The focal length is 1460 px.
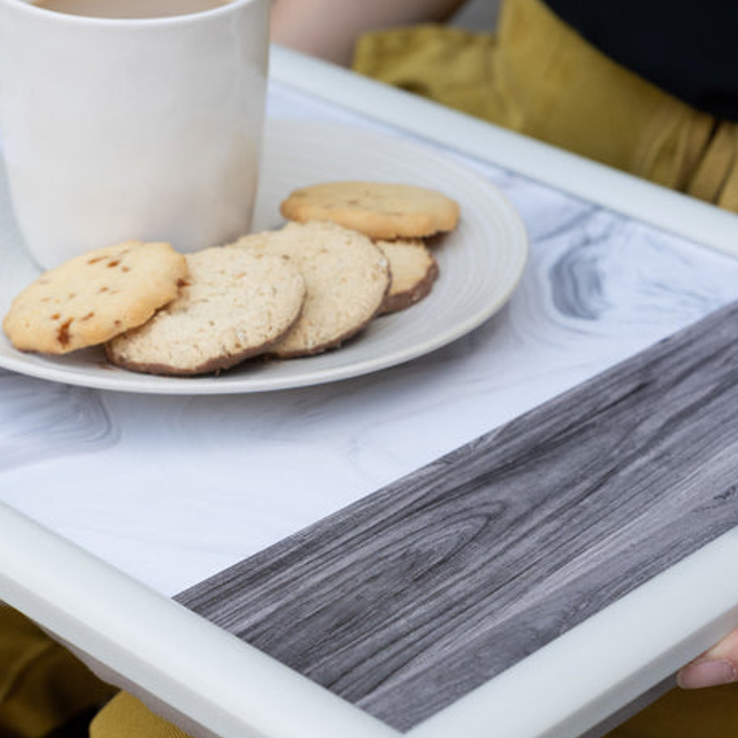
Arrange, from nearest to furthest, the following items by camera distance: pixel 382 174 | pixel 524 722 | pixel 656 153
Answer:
pixel 524 722
pixel 382 174
pixel 656 153

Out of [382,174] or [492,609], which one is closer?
[492,609]

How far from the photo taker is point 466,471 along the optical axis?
0.48 metres

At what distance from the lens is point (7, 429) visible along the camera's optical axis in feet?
1.63

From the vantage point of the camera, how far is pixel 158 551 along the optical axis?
440mm

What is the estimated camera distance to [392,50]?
94 centimetres

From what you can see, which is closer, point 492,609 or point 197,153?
point 492,609

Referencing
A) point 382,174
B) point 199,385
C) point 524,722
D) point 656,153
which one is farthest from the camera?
point 656,153

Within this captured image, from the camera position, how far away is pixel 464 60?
3.07 ft

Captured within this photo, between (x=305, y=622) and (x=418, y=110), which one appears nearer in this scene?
(x=305, y=622)

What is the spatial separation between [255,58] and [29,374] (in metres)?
0.15

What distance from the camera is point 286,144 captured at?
689 mm

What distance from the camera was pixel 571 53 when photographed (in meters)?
0.82

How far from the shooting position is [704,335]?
58 cm

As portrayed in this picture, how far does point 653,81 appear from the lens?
2.50 ft

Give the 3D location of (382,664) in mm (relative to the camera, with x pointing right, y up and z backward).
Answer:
(4, -81, -398)

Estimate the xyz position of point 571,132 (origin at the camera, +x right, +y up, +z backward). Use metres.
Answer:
(0.11, 0.13, -0.83)

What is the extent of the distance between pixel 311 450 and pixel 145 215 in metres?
0.13

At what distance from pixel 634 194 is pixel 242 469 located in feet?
0.93

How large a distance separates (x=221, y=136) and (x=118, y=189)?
44 millimetres

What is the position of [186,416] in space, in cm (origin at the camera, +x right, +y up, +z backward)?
(-6, -2, -51)

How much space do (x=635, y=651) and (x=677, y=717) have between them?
0.22 m

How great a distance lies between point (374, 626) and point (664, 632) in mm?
81
